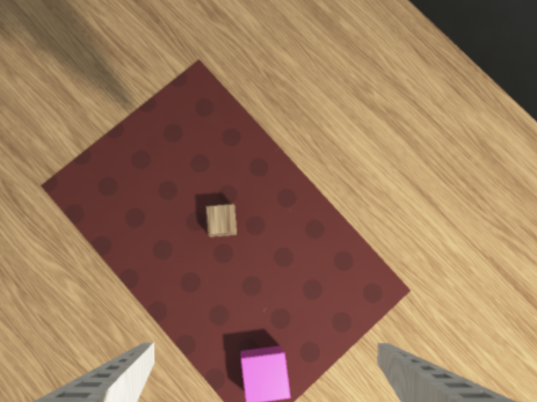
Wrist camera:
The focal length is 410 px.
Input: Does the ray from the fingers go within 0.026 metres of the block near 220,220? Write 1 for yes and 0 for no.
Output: 0
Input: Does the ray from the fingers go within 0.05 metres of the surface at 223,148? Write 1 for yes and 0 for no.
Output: 0
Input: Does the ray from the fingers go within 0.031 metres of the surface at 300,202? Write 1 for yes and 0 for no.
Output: 0
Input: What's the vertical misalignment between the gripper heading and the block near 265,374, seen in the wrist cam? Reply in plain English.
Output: You need 0.108 metres down.
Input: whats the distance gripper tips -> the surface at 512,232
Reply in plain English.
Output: Roughly 0.422 metres.
